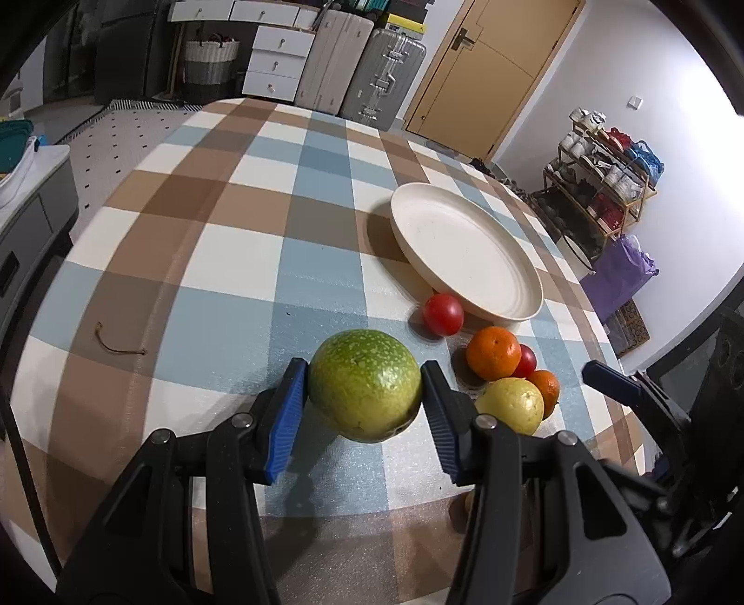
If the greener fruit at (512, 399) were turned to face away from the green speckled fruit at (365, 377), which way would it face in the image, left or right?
Right
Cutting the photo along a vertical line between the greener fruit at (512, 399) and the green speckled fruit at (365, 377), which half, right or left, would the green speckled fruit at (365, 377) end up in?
Left
